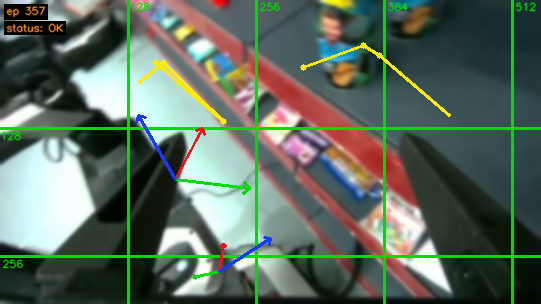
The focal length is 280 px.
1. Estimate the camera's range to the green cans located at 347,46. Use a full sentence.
From the viewpoint of this photo, the green cans located at 347,46 are 285 millimeters away.
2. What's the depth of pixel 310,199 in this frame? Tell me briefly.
The photo places pixel 310,199 at a depth of 1142 millimeters.
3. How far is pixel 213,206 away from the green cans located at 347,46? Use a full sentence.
The distance of pixel 213,206 from the green cans located at 347,46 is about 1272 millimeters.
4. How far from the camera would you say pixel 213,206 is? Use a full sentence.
The distance between the camera and pixel 213,206 comes out to 1439 millimeters.
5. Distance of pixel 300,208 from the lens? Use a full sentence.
In this image, the depth of pixel 300,208 is roughly 1159 millimeters.
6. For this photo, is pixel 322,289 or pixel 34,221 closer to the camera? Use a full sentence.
Between pixel 322,289 and pixel 34,221, the one closer to the camera is pixel 322,289.
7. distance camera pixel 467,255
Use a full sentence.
Relative to the camera, pixel 467,255 sits at a depth of 76 millimeters.
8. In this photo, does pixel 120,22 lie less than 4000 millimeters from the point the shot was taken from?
yes
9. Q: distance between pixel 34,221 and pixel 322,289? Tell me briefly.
Straight-line distance, pixel 34,221 to pixel 322,289: 1817 millimeters.
